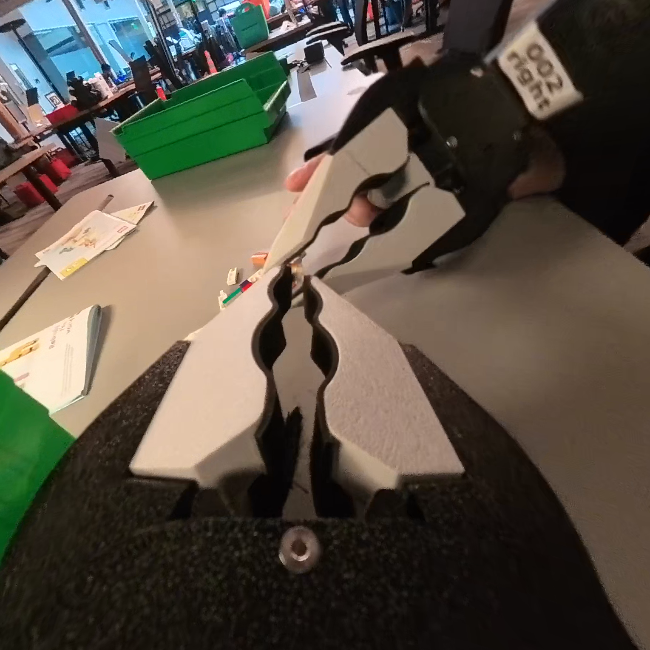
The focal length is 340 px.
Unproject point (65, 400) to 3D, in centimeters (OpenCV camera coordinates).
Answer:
(-20.8, 6.0, 25.8)

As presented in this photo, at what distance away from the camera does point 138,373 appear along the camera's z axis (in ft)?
0.858

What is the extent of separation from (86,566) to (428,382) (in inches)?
2.91

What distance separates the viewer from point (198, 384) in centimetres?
8.0

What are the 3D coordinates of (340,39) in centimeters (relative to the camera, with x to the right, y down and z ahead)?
(8.1, -168.3, 196.2)

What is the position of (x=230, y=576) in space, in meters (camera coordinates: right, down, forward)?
(-0.013, 0.034, 0.047)

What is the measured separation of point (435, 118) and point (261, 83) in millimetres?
666

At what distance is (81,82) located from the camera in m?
3.432

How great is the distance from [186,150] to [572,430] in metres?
0.671

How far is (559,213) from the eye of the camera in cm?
25.6

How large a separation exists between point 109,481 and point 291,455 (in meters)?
0.132

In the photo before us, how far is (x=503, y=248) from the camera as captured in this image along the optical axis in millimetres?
249

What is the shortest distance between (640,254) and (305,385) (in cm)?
26.4

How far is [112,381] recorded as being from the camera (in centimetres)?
26.4

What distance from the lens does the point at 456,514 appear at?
0.061m

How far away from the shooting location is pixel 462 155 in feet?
0.572

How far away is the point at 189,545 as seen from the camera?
50 mm

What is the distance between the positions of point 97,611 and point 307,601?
0.027m
